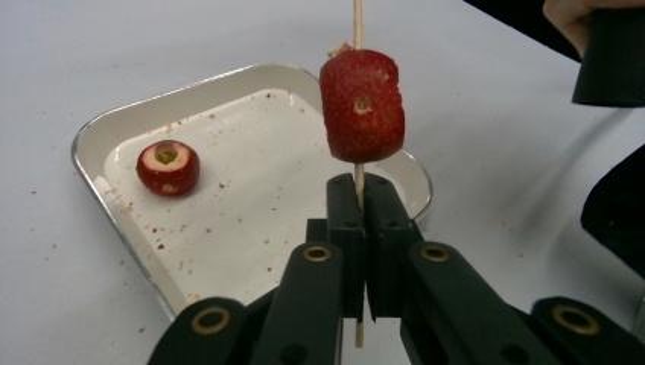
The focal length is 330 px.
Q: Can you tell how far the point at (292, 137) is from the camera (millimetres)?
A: Approximately 213 millimetres
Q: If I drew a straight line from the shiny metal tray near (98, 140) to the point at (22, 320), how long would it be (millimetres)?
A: Approximately 88 millimetres
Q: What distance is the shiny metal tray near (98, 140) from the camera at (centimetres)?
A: Approximately 17.3 centimetres
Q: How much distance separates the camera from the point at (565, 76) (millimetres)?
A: Approximately 352 millimetres
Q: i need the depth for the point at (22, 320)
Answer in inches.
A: Approximately 5.0 inches
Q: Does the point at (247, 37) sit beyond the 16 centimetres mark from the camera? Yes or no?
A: Yes
